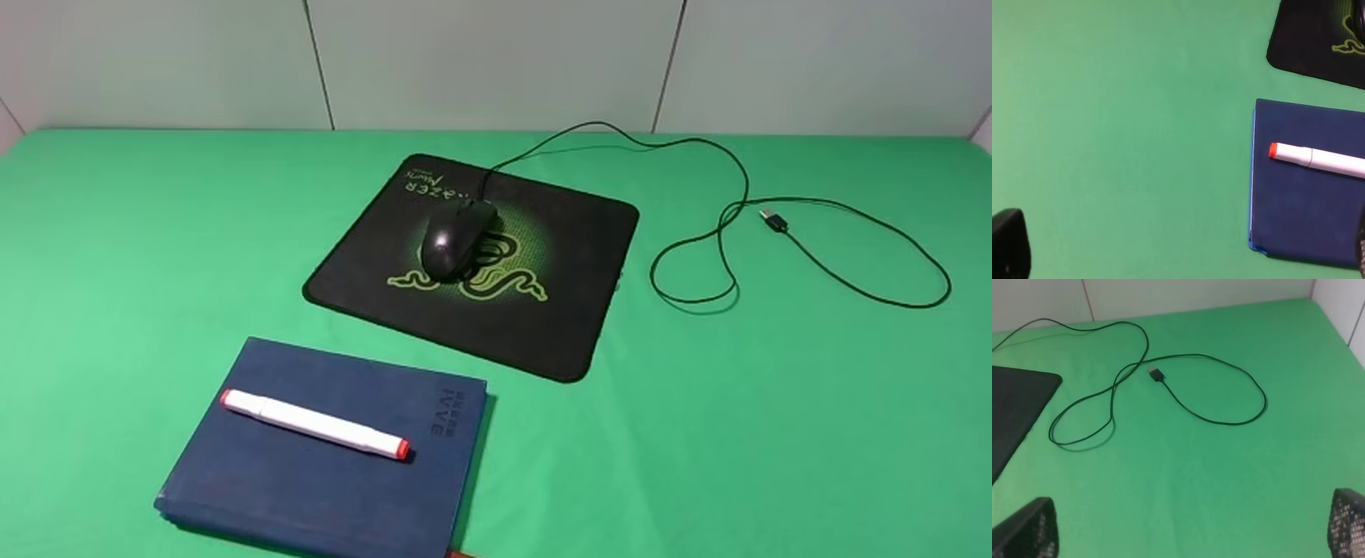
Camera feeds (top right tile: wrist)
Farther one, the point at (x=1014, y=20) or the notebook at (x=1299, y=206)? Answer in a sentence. The farther one is the point at (x=1014, y=20).
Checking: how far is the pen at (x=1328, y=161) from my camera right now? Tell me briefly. Close to 37.9 centimetres.
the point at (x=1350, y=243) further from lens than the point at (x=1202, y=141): No.
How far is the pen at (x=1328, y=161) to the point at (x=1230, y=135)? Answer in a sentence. It comes to 9.7 centimetres.
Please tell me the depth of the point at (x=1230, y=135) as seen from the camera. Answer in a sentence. The depth is 41.5 centimetres.
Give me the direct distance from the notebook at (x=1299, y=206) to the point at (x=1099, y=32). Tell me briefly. Around 30.2 centimetres, point to point.
